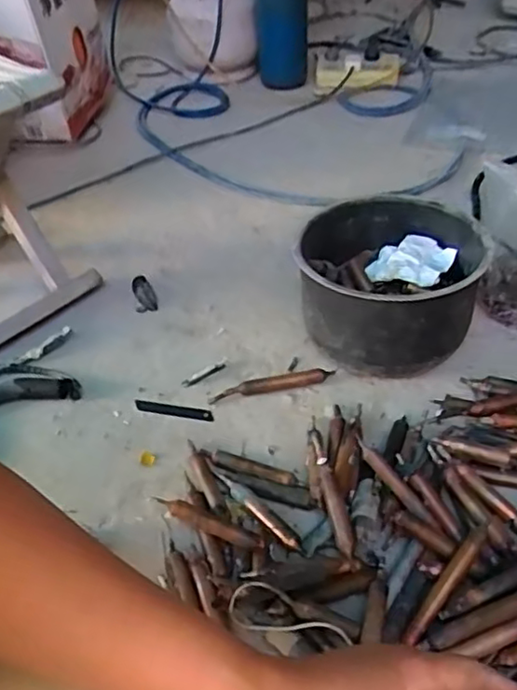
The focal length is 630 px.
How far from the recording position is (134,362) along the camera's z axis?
2.744 feet

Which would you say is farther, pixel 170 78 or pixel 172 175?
pixel 170 78

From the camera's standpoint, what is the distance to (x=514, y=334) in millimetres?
834

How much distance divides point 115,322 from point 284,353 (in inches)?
9.68

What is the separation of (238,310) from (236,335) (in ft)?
0.161

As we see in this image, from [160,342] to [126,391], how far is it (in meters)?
0.098

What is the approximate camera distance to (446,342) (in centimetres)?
72.5

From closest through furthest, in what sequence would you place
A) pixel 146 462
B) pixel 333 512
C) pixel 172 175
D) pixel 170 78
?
pixel 333 512, pixel 146 462, pixel 172 175, pixel 170 78

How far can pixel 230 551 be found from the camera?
0.607 meters

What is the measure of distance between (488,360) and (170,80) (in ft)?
3.489

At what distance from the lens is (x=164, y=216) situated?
42.45 inches

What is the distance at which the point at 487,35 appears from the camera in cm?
169.0

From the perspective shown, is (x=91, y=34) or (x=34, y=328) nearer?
(x=34, y=328)

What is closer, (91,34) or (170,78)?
(91,34)

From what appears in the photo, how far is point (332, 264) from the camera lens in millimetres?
855

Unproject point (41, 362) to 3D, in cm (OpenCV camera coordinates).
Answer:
(-27.8, 2.4, 81.9)

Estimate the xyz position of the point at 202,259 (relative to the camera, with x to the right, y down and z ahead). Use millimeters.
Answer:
(-87, -131, 1006)

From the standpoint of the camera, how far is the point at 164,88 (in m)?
1.474

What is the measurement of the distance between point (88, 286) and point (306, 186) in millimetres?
531

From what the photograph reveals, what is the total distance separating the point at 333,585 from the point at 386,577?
5.1cm

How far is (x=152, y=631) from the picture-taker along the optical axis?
28.4 centimetres

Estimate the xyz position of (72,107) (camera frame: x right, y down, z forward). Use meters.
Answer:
(-0.355, -0.448, 1.270)

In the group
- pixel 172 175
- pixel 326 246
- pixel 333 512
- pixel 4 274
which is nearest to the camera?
pixel 333 512
